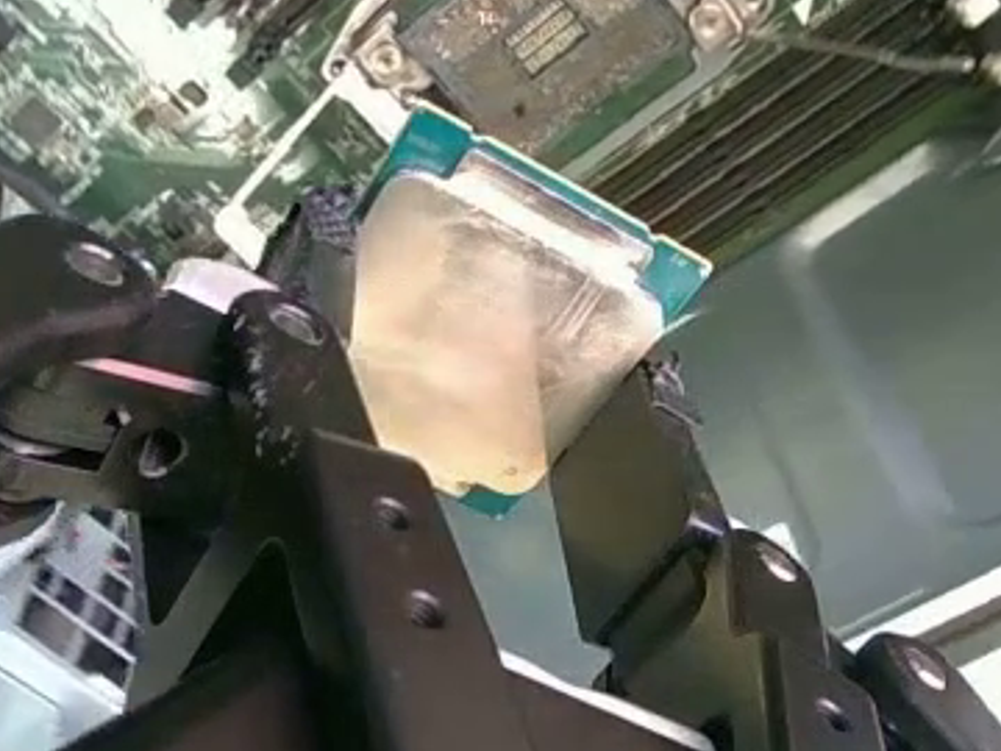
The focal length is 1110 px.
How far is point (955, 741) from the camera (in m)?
0.104
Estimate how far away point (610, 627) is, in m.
0.131
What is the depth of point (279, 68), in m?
0.295
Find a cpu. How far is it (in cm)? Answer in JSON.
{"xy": [496, 332], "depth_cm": 14.5}
